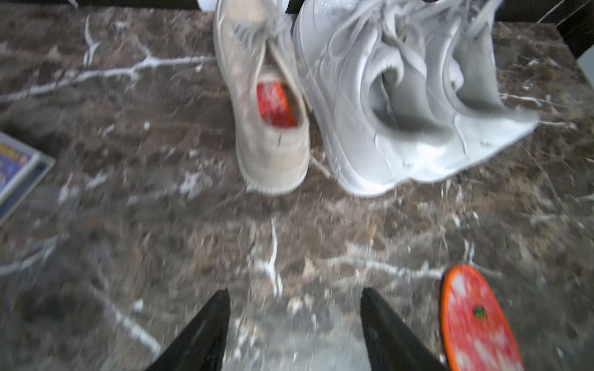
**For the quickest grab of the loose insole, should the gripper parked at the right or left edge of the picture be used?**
right

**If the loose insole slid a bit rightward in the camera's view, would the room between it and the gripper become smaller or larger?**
larger

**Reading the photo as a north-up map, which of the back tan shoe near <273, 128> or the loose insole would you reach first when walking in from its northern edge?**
the back tan shoe

